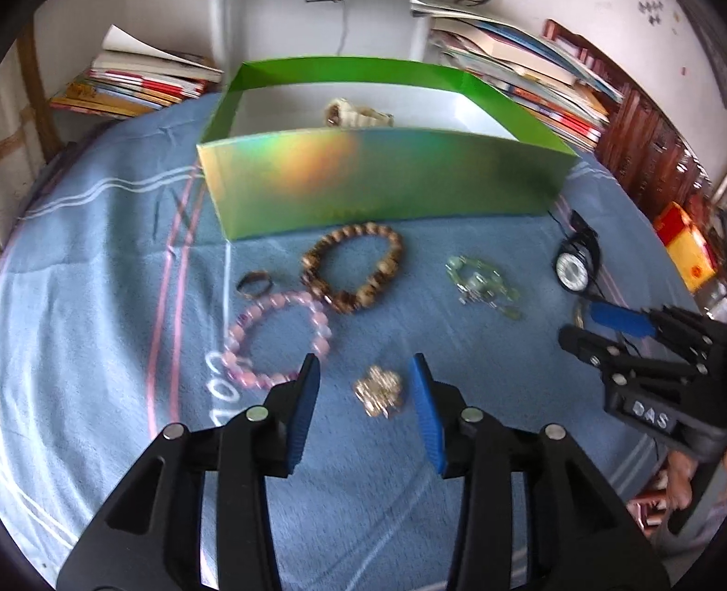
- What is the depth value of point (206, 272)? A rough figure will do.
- 6 in.
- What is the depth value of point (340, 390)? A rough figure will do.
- 5 in.
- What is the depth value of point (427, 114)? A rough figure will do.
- 12 in.
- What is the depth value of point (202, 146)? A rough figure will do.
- 4 in.
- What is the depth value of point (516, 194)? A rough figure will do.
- 8 in.
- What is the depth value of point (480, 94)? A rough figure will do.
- 10 in.
